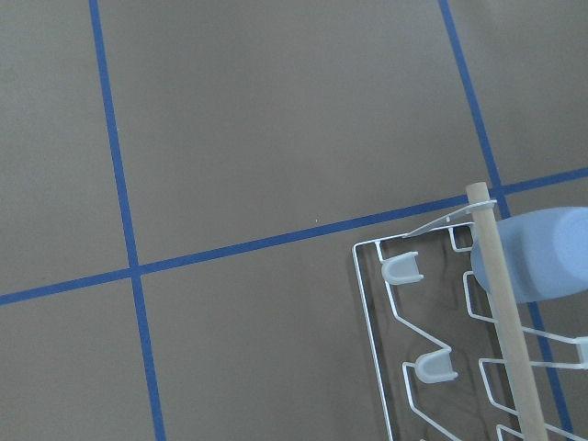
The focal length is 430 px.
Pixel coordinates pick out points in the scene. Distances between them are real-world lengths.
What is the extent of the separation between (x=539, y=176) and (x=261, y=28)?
35.7 centimetres

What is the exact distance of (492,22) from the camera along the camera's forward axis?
19.55 inches

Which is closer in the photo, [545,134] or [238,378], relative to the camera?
[238,378]

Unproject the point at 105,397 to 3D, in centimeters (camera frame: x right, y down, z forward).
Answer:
(-19.6, 18.2, 44.1)

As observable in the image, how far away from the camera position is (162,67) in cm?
49.4

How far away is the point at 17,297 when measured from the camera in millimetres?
458

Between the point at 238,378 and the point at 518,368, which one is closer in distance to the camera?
the point at 518,368

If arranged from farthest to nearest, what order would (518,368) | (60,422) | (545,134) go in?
(545,134), (60,422), (518,368)

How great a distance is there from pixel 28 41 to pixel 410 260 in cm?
50.5

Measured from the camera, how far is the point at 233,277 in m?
0.458

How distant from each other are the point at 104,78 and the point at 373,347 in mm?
426

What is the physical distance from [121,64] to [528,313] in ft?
1.736

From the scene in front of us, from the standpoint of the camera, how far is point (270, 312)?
45.1 cm

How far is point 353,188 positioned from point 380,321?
5.70 inches

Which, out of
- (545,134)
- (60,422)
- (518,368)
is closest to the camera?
(518,368)

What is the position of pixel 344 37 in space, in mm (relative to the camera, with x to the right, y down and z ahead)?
(59, -216, 497)

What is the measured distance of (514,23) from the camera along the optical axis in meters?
0.496

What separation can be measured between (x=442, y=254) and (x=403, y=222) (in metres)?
0.053

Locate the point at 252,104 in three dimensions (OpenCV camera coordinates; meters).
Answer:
(-0.048, -0.135, 0.487)

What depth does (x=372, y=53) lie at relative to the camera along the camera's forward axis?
1.619ft

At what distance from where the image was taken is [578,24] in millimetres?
494

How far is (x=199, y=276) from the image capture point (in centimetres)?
45.8
